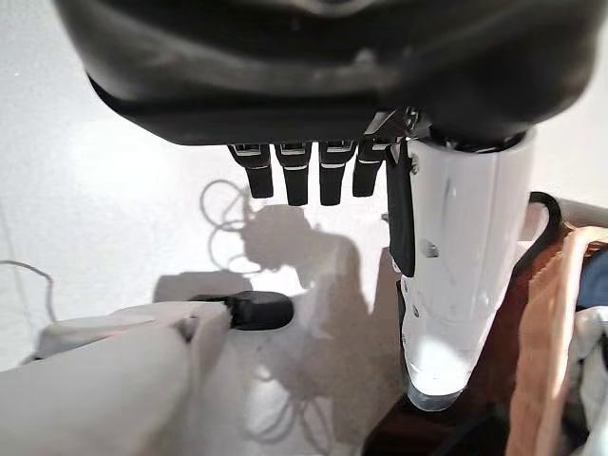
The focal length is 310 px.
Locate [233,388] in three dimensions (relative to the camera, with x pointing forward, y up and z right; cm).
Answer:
(48.7, -26.0, -12.5)

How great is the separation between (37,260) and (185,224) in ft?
0.757

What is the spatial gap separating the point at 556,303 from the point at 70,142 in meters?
0.676

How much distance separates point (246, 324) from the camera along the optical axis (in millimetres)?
466

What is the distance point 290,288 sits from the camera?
52.8 cm

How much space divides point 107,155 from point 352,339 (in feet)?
1.715

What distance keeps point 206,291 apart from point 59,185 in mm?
299

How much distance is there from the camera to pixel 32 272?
483 mm

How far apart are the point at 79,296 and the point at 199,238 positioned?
20.0 cm

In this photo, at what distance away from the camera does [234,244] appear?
0.526 m

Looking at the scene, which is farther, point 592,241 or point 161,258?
point 161,258

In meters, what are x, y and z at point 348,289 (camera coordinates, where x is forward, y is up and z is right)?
(0.545, -0.117, 0.064)

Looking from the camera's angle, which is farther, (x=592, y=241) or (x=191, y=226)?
(x=191, y=226)

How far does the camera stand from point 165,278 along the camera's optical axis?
0.500 metres

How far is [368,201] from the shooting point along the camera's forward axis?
1.932 feet

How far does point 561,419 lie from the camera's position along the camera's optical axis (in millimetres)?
168

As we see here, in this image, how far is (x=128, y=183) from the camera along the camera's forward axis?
518 mm

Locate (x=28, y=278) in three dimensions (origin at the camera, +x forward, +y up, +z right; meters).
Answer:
(0.482, -0.087, -0.444)

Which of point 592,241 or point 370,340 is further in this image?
point 370,340

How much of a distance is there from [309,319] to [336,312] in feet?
0.163

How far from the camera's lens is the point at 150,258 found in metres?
0.502
